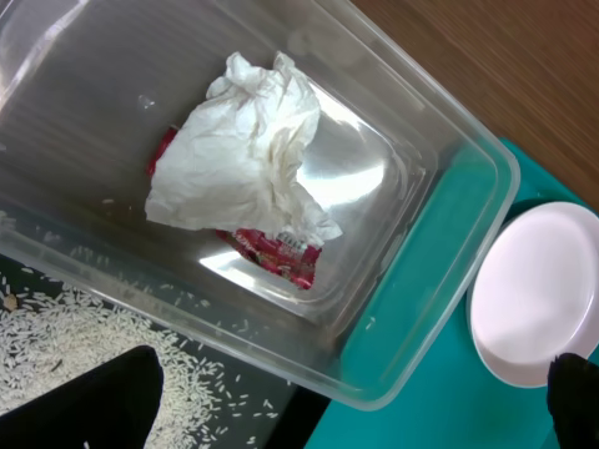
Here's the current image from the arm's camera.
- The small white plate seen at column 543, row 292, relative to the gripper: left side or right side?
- right
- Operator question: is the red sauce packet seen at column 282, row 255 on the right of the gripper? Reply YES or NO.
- NO
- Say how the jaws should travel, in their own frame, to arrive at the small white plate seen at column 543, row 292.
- right by 19.0 cm / down by 17.3 cm / forward by 27.3 cm
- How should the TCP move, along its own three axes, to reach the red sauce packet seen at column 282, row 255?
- left by 5.1 cm / down by 6.7 cm / forward by 16.7 cm
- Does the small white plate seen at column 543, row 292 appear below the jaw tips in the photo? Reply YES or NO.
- NO
